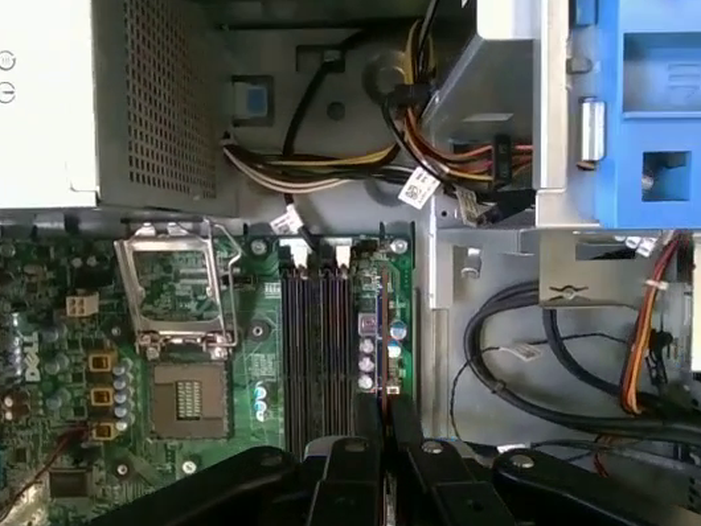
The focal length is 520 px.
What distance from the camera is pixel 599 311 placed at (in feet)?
0.925

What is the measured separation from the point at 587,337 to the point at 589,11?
0.679ft

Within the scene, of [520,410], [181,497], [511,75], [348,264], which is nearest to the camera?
[181,497]

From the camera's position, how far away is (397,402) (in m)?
0.157

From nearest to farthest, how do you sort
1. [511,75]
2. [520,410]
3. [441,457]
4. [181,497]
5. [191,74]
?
[181,497]
[441,457]
[511,75]
[191,74]
[520,410]

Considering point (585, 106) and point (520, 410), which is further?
point (520, 410)

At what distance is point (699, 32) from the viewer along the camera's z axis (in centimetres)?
11.1

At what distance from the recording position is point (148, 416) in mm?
275

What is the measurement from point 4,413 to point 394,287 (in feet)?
0.717

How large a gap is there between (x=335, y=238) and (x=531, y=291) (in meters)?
0.104

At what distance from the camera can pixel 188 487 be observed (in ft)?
0.320

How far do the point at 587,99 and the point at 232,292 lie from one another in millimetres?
187

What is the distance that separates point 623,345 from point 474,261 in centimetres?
10.3

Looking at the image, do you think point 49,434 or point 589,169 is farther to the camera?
point 49,434

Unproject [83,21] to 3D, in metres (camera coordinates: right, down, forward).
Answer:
(-0.064, -0.058, 0.123)

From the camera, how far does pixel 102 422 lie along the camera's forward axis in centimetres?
26.8

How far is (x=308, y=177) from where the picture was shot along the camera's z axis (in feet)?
0.876

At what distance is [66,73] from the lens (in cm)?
12.4

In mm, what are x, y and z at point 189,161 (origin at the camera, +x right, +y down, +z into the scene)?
(-62, -39, 200)

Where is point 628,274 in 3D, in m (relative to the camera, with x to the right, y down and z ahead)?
(0.120, 0.005, 0.226)

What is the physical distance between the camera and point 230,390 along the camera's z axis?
0.897 feet

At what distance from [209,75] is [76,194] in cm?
12.4

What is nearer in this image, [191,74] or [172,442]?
[191,74]
